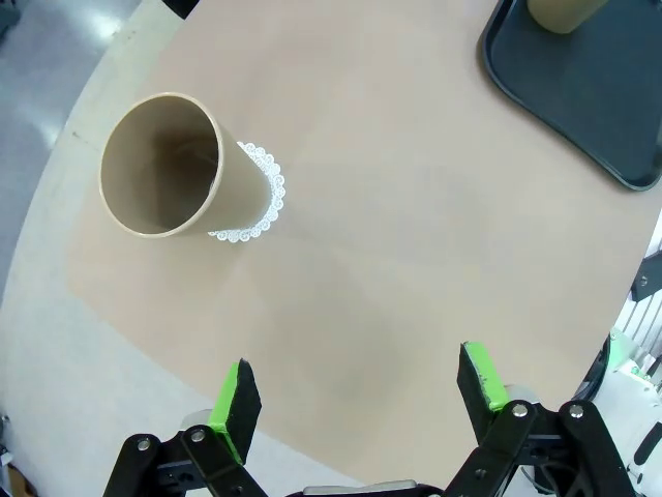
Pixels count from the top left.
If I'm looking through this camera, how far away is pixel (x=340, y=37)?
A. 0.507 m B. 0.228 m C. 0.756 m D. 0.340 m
D
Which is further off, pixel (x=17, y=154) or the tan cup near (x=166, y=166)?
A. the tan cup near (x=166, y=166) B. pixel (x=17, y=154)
B
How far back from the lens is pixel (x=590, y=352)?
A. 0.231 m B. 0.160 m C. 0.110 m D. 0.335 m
D
